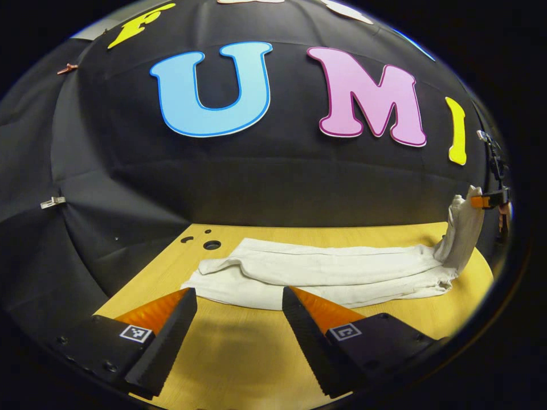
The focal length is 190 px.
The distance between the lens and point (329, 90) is 33.8 cm.
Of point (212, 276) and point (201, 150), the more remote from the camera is point (201, 150).
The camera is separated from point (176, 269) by 37.2 cm.
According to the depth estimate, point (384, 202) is 49.4 cm from the camera.
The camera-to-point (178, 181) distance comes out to 48.0 cm.
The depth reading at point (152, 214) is 52.6 cm.
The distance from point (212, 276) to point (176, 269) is 10.4 cm.
